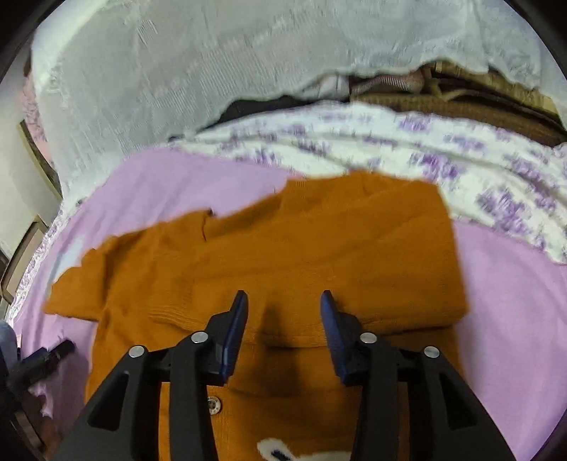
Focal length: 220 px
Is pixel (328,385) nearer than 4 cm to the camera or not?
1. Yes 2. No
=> 2. No
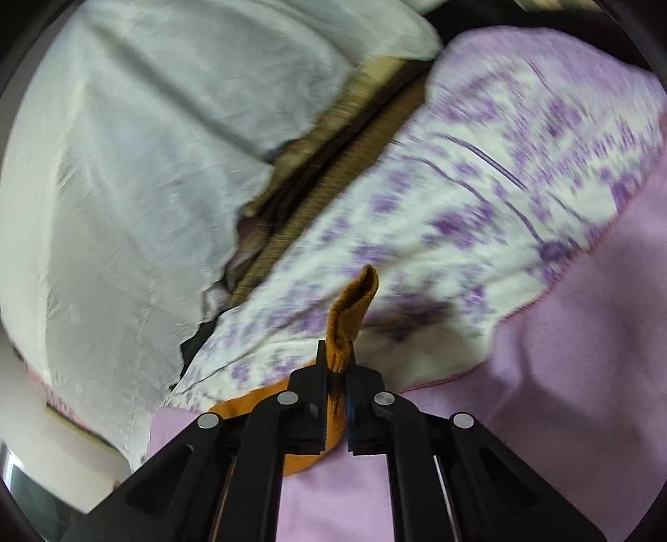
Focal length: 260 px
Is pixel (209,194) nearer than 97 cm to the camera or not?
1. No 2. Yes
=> 2. Yes
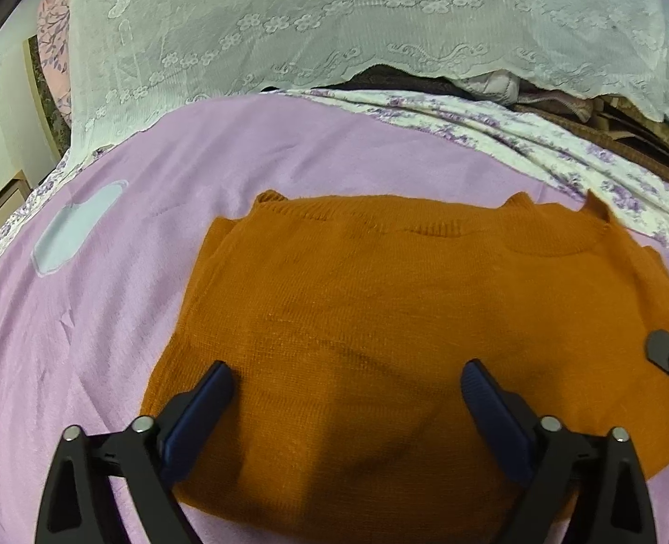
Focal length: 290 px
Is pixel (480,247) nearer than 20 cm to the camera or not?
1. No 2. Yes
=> 2. Yes
